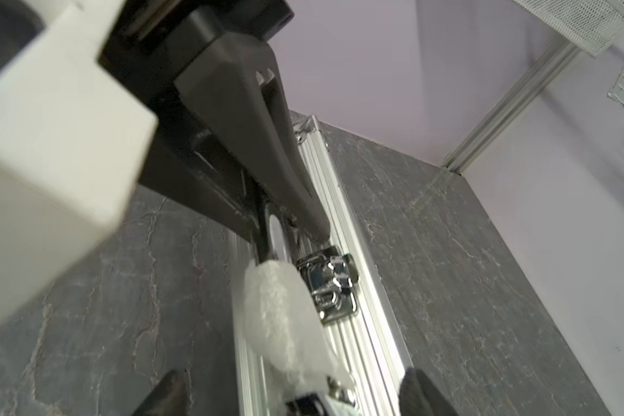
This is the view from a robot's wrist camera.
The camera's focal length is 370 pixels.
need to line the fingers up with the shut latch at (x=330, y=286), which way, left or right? right
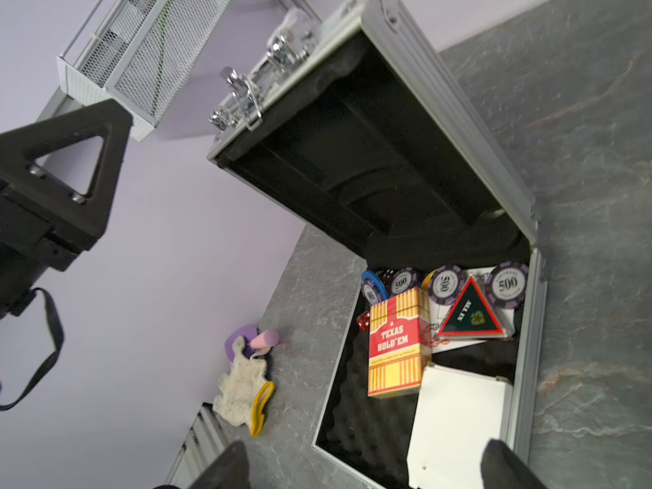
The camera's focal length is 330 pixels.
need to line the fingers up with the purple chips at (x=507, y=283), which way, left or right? right
